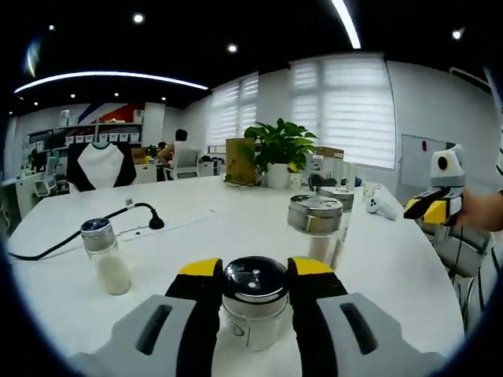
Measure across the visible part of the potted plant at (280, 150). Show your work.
Real size: about 33.2 cm
Endpoints: (253, 126), (301, 169)
Apparent size = sqrt((301 - 253)^2 + (169 - 126)^2) = 64 px
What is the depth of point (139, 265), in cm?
17.9
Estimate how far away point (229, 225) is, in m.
0.37
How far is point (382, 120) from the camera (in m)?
1.62
